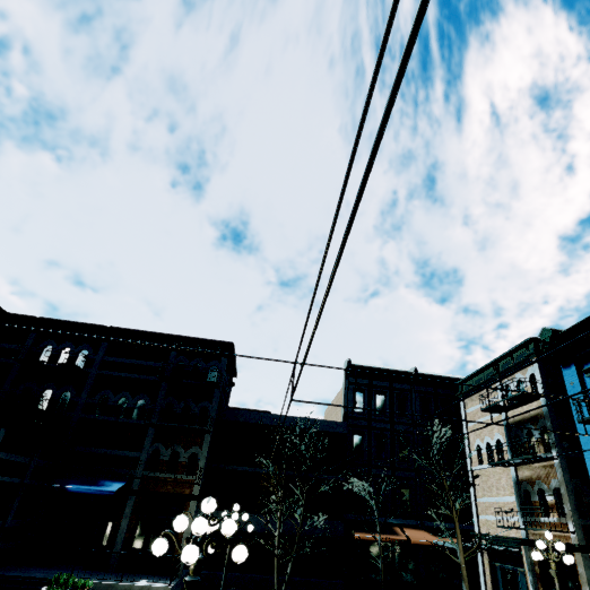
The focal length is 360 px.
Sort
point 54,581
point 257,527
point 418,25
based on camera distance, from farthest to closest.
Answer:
point 257,527 → point 54,581 → point 418,25

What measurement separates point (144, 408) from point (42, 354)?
6844 mm

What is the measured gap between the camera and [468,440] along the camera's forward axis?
20.9 m

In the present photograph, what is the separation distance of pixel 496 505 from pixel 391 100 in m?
22.4

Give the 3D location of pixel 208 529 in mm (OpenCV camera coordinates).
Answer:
(-1436, 3975, 5949)

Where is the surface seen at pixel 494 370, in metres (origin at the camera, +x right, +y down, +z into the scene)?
(11.20, 4.29, 19.32)

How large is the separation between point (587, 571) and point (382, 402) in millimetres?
14165

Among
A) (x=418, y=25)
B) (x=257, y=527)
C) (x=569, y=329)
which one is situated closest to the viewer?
(x=418, y=25)

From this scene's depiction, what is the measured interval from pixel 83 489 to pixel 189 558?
1500 centimetres

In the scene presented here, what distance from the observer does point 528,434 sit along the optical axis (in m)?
16.3

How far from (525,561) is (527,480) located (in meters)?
3.44

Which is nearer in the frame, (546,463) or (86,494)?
(546,463)

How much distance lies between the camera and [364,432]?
78.6 ft

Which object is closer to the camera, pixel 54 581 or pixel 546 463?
pixel 54 581

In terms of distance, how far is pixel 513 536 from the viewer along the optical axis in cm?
1592

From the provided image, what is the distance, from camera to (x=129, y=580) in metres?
15.2

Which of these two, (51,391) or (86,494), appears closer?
(86,494)

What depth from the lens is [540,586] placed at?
13894mm

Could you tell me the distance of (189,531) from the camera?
17.4m

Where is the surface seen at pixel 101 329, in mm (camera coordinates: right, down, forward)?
(-11630, 2236, 22572)

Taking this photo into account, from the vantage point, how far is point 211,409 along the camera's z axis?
20492 mm

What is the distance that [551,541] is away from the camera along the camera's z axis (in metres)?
11.1

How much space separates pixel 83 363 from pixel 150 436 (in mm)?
6173
